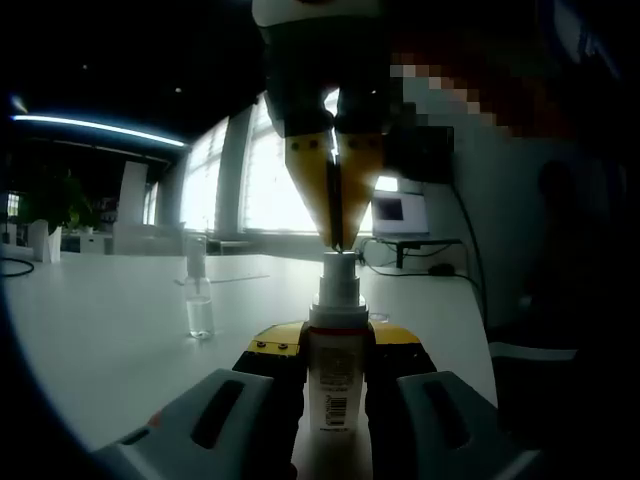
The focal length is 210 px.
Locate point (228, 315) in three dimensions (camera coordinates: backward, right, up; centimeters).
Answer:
(-28.7, -15.3, -12.9)

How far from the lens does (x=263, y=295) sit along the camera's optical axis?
43.0cm

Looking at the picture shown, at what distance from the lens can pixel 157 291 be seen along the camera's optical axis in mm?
336

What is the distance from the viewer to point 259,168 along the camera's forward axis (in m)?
2.16

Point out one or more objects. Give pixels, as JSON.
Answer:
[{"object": "table", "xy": [110, 320]}]

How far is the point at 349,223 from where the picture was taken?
9.2 centimetres

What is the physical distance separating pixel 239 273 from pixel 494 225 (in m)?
1.22

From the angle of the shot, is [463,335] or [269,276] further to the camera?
[269,276]

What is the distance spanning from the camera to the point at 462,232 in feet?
3.22

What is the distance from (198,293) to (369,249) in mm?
915

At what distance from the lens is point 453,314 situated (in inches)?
11.45

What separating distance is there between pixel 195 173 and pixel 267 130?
1957mm

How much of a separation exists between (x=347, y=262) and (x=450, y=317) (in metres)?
0.29

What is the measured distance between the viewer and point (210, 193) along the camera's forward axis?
2.76m

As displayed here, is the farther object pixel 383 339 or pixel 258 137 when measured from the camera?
pixel 258 137

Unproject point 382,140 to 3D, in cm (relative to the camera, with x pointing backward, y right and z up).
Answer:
(-9.0, 2.5, 4.2)

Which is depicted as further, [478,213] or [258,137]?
[258,137]

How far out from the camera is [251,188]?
221.4 centimetres
